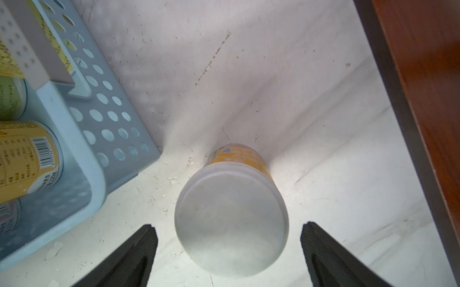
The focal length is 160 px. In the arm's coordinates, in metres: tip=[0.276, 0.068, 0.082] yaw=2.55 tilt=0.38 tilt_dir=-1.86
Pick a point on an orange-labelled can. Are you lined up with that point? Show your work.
Orange-labelled can: pixel (231, 223)
Spot straight below the gripper: (228, 231)
Offset right in the image ≈ 0.003 m
Offset up in the image ≈ 0.007 m
Image right, in the arm's axes = (cos(yaw), sin(yaw)) = (cos(2.55), sin(2.55)) = (-0.830, 0.558)
Image up, in the arm's axes = (-sin(yaw), cos(yaw)) = (-0.558, -0.830)
Move = offset right × image right + offset up × image up = 0.003 × (-0.830, 0.558) + 0.007 × (-0.558, -0.830) = (-0.006, -0.004) m
New position = tip + move = (0.276, 0.068) + (-0.006, -0.004) = (0.270, 0.064) m
Distance to move = √((-0.006)² + (-0.004)²) = 0.007 m
Lined up (within 0.02 m)? 0.007 < 0.02, so yes
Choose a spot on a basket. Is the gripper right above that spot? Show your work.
Basket: pixel (82, 154)
Spot straight below the gripper: (228, 231)
Offset right in the image ≈ -0.073 m
Offset up in the image ≈ 0.045 m
Image right, in the arm's axes = (cos(yaw), sin(yaw)) = (cos(2.55), sin(2.55)) = (-0.830, 0.558)
Image up, in the arm's axes = (-sin(yaw), cos(yaw)) = (-0.558, -0.830)
Move = offset right × image right + offset up × image up = -0.073 × (-0.830, 0.558) + 0.045 × (-0.558, -0.830) = (0.035, -0.078) m
New position = tip + move = (0.276, 0.068) + (0.035, -0.078) = (0.311, -0.010) m
Distance to move = √(0.035² + (-0.078)²) = 0.085 m
Lined up (within 0.02 m)? 0.085 ≥ 0.02, so no
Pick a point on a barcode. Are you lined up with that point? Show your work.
Barcode: pixel (42, 151)
Spot straight below the gripper: (228, 231)
Offset right in the image ≈ -0.196 m
Offset up in the image ≈ 0.032 m
Image right, in the arm's axes = (cos(yaw), sin(yaw)) = (cos(2.55), sin(2.55)) = (-0.830, 0.558)
Image up, in the arm's axes = (-sin(yaw), cos(yaw)) = (-0.558, -0.830)
Move = offset right × image right + offset up × image up = -0.196 × (-0.830, 0.558) + 0.032 × (-0.558, -0.830) = (0.145, -0.136) m
New position = tip + move = (0.276, 0.068) + (0.145, -0.136) = (0.421, -0.068) m
Distance to move = √(0.145² + (-0.136)²) = 0.199 m
Lined up (within 0.02 m)? 0.199 ≥ 0.02, so no
